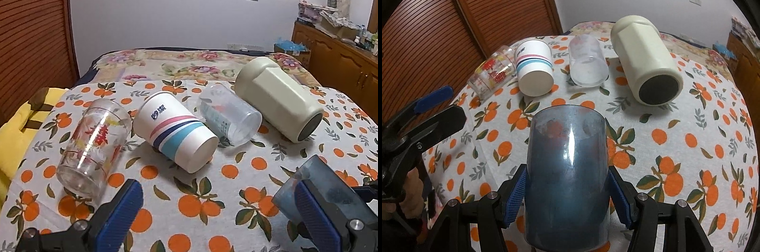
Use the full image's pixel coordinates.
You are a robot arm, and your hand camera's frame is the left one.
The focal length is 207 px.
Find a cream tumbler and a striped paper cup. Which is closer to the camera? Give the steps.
Cream tumbler: pixel (277, 98), depth ~ 28.5 cm
Striped paper cup: pixel (176, 130), depth ~ 21.2 cm
Comparison: 21.2 < 28.5
Answer: striped paper cup
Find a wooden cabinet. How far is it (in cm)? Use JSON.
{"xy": [363, 69], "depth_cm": 127.9}
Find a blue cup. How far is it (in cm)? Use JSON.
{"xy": [333, 194], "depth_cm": 15.4}
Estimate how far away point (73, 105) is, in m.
0.30
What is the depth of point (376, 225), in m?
0.10
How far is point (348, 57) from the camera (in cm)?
141.7
